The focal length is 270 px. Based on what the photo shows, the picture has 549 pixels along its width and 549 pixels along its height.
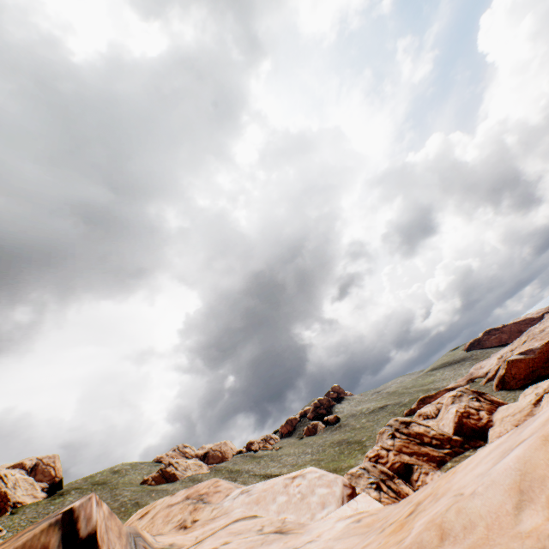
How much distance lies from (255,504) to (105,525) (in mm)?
10661

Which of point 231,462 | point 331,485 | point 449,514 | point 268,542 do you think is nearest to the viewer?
point 449,514

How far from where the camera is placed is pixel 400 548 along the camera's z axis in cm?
278

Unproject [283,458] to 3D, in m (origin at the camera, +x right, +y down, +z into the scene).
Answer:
(2.43, 49.56, 73.94)

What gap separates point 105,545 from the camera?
9.45 meters

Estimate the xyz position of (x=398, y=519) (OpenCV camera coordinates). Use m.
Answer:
(1.90, 3.75, 4.21)

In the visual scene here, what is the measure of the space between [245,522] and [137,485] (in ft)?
304

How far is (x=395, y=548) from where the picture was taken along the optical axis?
9.52 ft

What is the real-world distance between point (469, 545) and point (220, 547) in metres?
6.45

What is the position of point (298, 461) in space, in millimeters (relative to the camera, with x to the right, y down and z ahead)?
(6056, 46431, 68000)

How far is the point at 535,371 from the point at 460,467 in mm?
76756

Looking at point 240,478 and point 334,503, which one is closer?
point 334,503

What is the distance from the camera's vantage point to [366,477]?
1452 inches

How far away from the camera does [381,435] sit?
51.4 metres

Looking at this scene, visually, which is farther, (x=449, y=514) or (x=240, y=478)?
(x=240, y=478)

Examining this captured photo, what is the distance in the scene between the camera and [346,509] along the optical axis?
39.1ft

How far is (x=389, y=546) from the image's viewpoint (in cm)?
309

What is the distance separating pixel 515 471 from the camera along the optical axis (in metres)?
2.47

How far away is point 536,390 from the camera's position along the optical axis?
45.6m

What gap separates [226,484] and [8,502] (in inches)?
3183

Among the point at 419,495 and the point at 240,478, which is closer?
the point at 419,495

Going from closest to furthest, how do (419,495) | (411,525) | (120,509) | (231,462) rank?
(411,525) → (419,495) → (120,509) → (231,462)

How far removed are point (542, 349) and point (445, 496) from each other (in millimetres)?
76889
